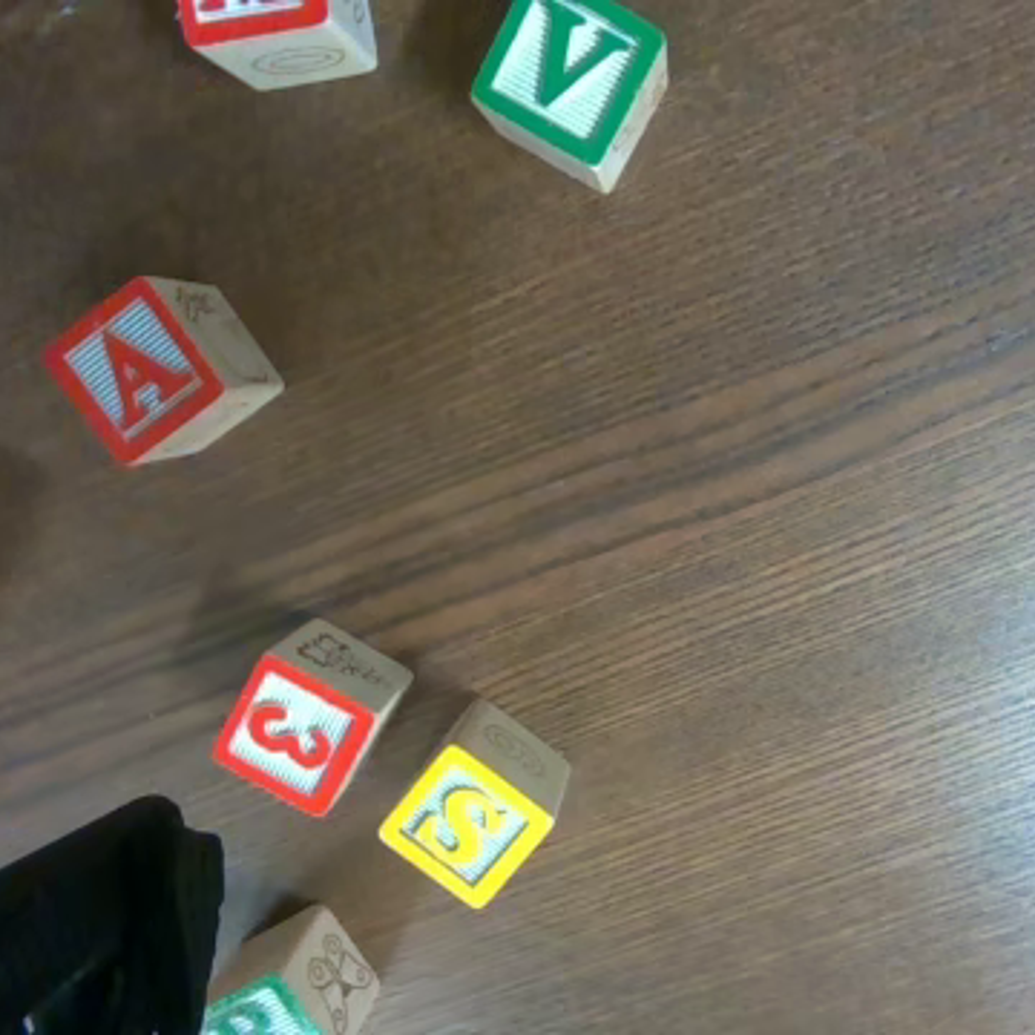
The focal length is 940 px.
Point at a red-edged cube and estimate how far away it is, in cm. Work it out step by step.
Position in the image: (326, 688)
Edge pixels: (266, 789), (353, 640)
Span in pixels = √((353 − 266)² + (789 − 640)²) = 173 px
True span ≈ 3.9 cm
Distance = focal length × true span / span in pixels = 940 × 3.9 / 173 = 21.2 cm
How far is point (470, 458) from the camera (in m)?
0.229
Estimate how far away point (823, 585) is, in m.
0.232
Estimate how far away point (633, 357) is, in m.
0.224
